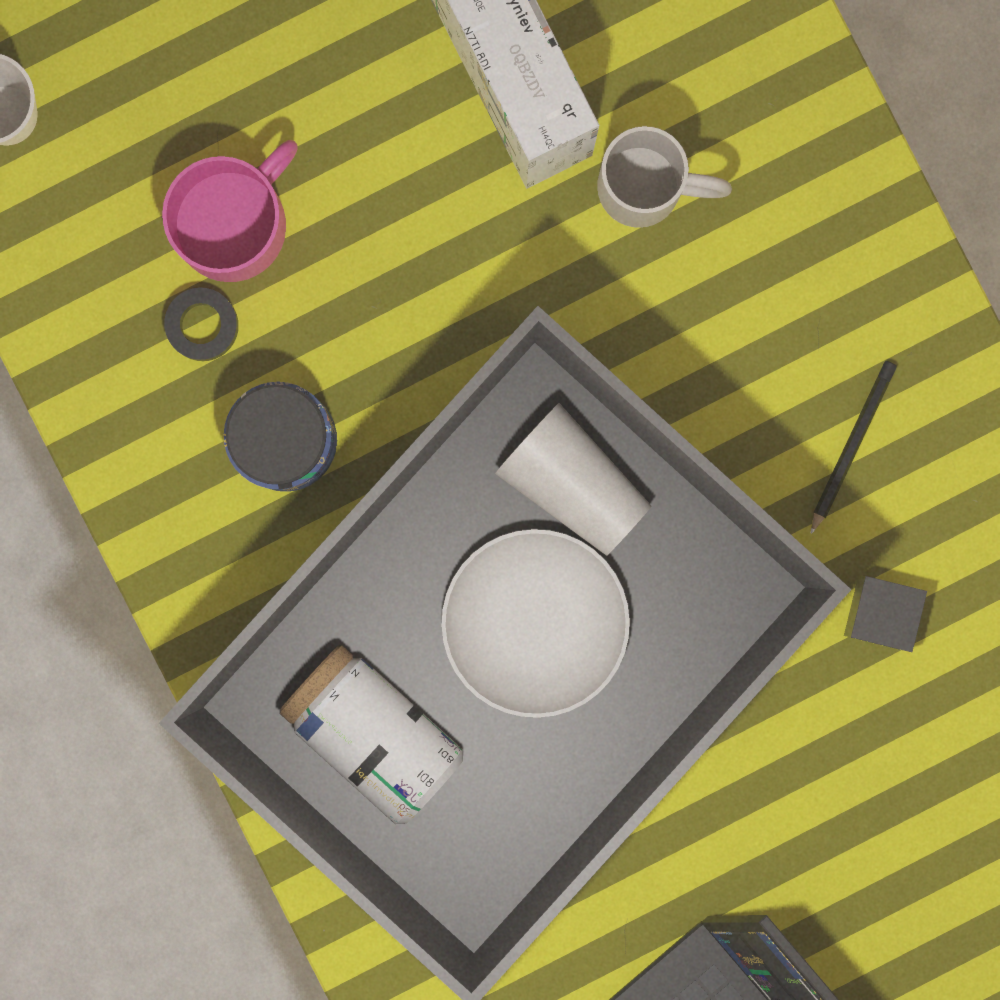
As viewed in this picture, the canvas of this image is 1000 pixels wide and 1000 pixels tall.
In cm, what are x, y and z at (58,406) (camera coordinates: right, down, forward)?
(-34.6, -7.3, 235.0)

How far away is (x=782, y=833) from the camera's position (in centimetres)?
234.4

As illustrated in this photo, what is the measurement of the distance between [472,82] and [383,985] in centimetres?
71.0

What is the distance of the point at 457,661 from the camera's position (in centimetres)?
230.9

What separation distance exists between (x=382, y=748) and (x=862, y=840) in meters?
0.388

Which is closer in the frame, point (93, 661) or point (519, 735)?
point (519, 735)

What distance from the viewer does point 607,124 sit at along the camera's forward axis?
235.4cm

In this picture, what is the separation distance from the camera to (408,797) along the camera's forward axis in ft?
7.437

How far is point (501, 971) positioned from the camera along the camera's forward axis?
212.2 cm

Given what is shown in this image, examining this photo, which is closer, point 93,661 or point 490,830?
point 490,830

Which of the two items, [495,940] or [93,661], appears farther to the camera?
[93,661]

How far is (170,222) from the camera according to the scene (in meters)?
2.302

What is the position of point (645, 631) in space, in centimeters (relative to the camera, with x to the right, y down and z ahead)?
(11.4, 10.3, 234.4)

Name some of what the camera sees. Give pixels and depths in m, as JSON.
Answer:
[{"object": "cup", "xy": [575, 481], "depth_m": 2.278}, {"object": "pencil", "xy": [853, 443], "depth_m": 2.340}]

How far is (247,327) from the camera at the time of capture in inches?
92.56

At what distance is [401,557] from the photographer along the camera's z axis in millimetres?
2345

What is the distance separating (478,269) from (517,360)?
0.081 meters

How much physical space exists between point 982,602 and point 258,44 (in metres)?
0.716
